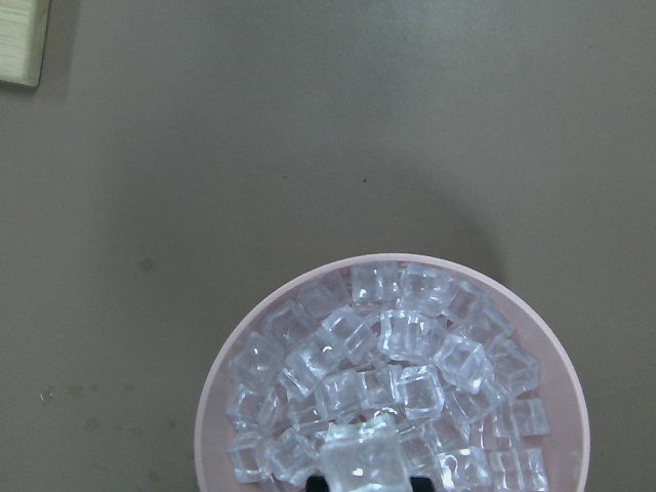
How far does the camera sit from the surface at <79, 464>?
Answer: 34.3 centimeters
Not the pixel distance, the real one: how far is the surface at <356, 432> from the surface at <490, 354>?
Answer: 13.6 centimeters
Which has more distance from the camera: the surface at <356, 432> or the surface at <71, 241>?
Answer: The surface at <71, 241>
